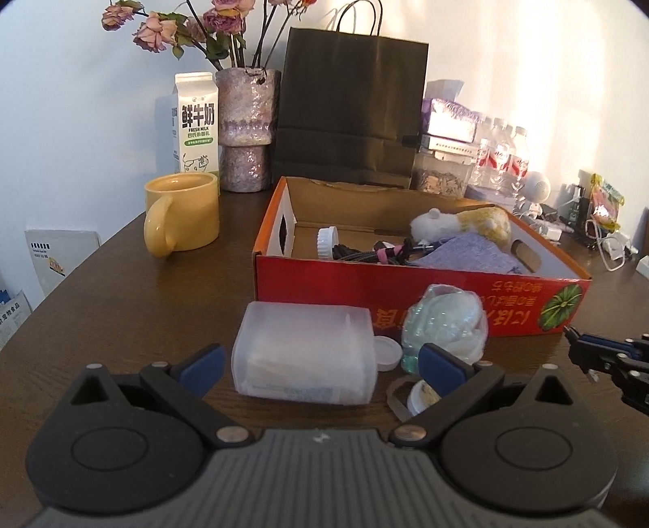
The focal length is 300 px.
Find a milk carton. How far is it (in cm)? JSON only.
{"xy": [194, 109], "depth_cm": 41.9}
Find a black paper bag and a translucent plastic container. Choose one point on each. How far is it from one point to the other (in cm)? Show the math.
Black paper bag: at (352, 92), depth ≈ 46.5 cm
Translucent plastic container: at (298, 352), depth ≈ 16.6 cm
Difference across the image ≈ 36.6 cm
Depth difference = 46.5 − 16.6 = 29.9 cm
Distance = √(difference across the image² + depth difference²) = √(36.6² + 29.9²) = 47.3 cm
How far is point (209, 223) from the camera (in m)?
0.349
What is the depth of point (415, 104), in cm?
46.1
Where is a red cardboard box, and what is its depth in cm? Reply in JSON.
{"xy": [542, 301], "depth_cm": 22.4}
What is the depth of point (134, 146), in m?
0.593
